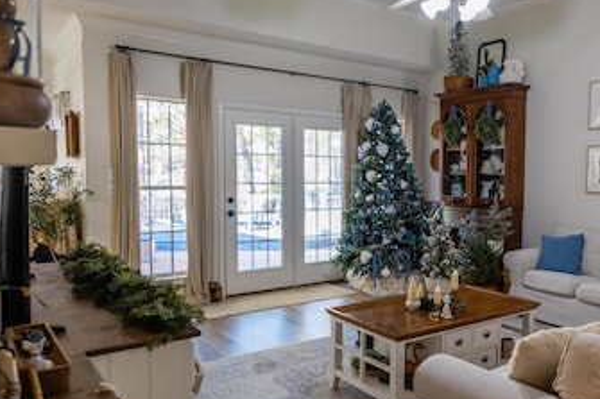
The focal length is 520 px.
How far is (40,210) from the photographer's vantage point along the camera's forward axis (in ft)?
18.7

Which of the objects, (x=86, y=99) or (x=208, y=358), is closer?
(x=208, y=358)

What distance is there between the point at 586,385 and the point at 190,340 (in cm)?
138

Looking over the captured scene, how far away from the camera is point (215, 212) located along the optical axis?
6070 mm

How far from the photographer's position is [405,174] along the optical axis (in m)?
6.25

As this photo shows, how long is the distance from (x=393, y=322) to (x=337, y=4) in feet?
13.2

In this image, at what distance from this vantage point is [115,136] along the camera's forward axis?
553 cm

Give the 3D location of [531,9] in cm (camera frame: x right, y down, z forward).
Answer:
(265, -219, 564)

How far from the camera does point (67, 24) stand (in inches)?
226

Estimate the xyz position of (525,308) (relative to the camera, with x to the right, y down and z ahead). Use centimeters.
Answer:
(159, 77, 346)

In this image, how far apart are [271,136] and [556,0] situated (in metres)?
3.59

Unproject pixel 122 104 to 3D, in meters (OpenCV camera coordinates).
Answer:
(-1.65, -0.92, 5.51)

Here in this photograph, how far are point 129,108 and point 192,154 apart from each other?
73cm

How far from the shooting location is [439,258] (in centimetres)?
518

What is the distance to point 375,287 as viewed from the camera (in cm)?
611

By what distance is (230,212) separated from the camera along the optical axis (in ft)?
20.2

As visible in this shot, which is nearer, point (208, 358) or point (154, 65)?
point (208, 358)

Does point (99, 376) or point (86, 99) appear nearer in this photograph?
point (99, 376)

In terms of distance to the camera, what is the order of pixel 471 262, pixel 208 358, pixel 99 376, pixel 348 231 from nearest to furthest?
1. pixel 99 376
2. pixel 208 358
3. pixel 471 262
4. pixel 348 231

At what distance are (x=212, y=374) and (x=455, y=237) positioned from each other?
3245 millimetres

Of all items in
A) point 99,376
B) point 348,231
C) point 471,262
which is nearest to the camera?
point 99,376

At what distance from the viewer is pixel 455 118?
6295 millimetres

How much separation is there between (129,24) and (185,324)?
4.27 meters
